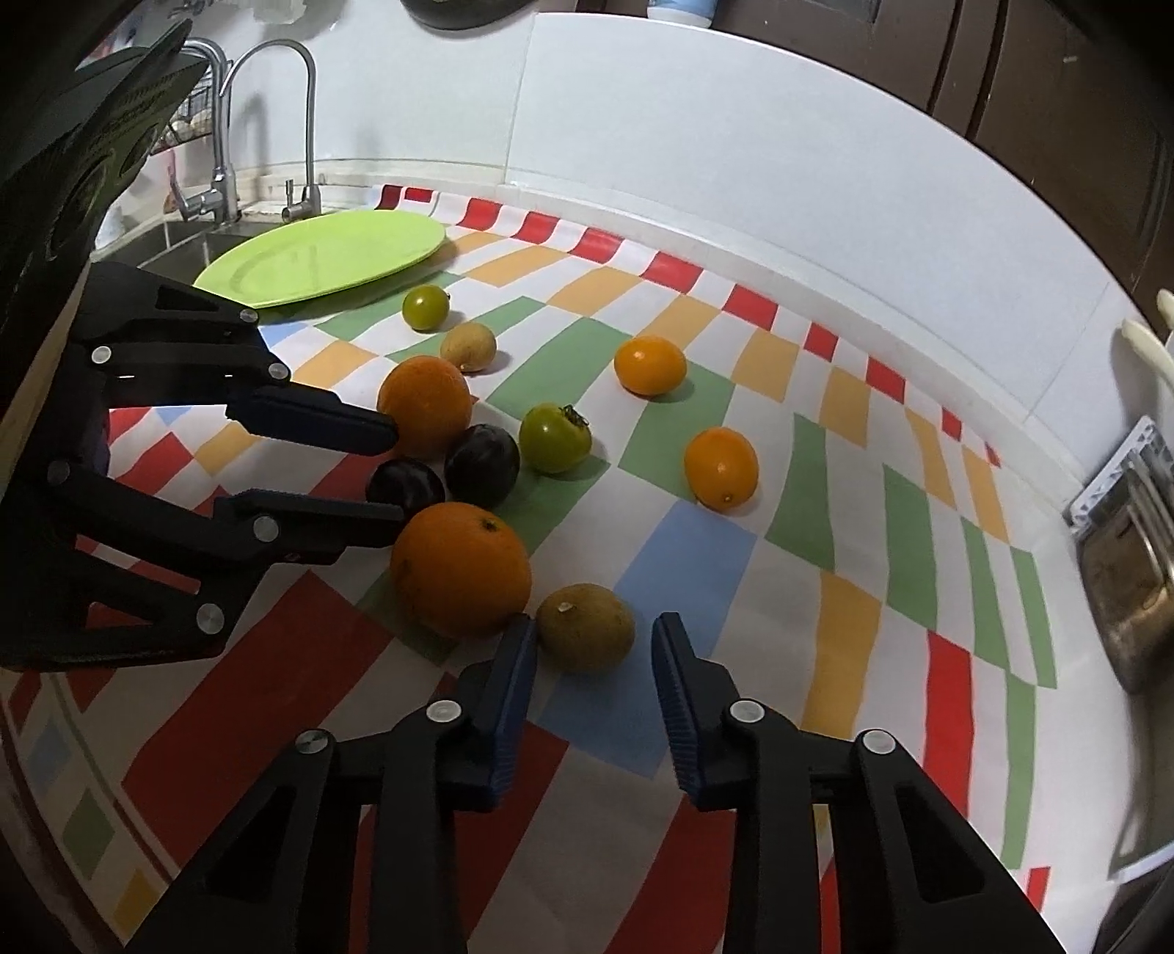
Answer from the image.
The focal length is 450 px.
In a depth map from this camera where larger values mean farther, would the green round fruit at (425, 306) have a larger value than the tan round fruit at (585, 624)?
yes
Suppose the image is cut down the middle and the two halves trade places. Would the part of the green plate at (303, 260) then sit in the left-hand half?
no
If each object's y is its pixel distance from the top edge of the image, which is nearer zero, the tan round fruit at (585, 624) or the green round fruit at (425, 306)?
the green round fruit
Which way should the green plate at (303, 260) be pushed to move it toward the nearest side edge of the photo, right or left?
left
